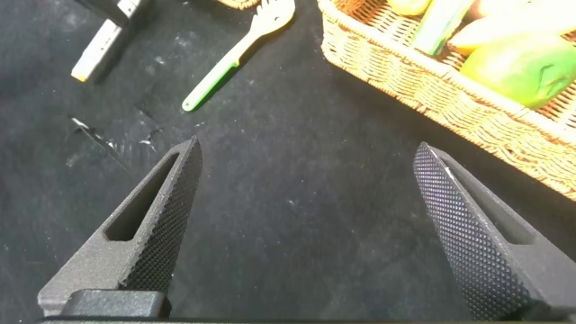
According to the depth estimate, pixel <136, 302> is 0.062 meters from the camera.
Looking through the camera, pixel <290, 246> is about 0.263 meters away.
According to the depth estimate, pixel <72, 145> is 0.339 meters from the camera.
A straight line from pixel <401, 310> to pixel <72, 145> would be 0.385 meters long.
